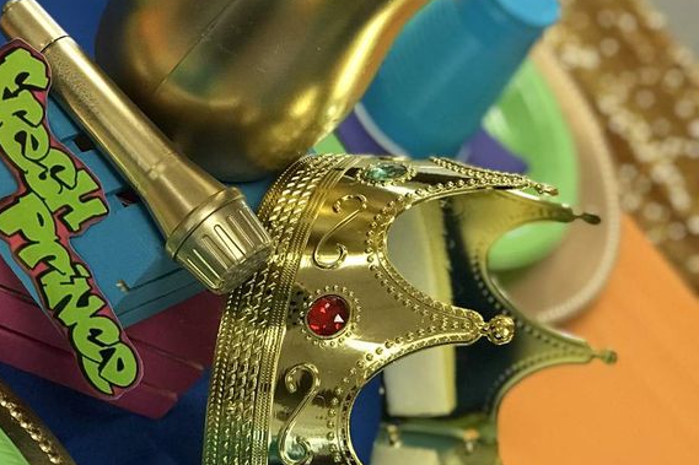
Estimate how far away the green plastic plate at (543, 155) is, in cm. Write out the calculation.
Edge pixels: (534, 53), (542, 260)
Actual size: about 14.0 cm
Apparent size = sqrt((542 - 534)^2 + (260 - 53)^2) = 207 px
Focal length: about 1220 px
Depth = focal length * actual size / apparent size = 1220 * 14.0 / 207 = 82.5 cm
